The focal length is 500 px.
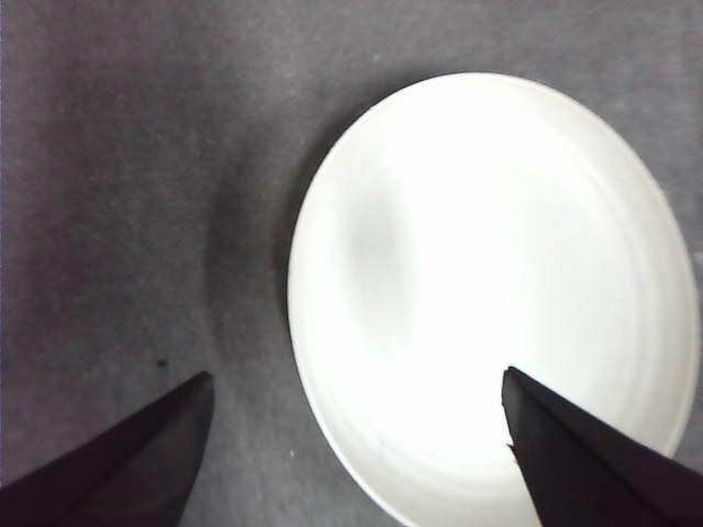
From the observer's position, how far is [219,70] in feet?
0.71

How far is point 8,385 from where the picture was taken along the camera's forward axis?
0.17m

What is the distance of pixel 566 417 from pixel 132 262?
6.44 inches

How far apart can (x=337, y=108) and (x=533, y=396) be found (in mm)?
171

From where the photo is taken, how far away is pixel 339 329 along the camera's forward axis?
8.20 inches

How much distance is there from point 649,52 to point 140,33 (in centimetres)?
28.7

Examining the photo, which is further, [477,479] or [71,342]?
[477,479]

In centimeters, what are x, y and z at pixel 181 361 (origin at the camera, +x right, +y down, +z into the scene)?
(-6.9, 3.8, 19.3)

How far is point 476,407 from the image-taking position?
22.6 centimetres

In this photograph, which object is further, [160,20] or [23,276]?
[160,20]

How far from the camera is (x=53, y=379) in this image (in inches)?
7.04

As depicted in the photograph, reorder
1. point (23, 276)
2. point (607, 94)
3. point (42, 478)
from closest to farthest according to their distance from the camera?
point (42, 478) < point (23, 276) < point (607, 94)

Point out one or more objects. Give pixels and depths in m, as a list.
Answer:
- white plate (483, 286): 0.238 m
- bare counter (122, 198): 0.196 m

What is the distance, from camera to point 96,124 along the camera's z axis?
0.648ft

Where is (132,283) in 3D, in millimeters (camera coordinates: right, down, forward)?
(-87, 8, 192)

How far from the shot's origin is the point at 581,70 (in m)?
0.28

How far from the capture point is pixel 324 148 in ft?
0.75
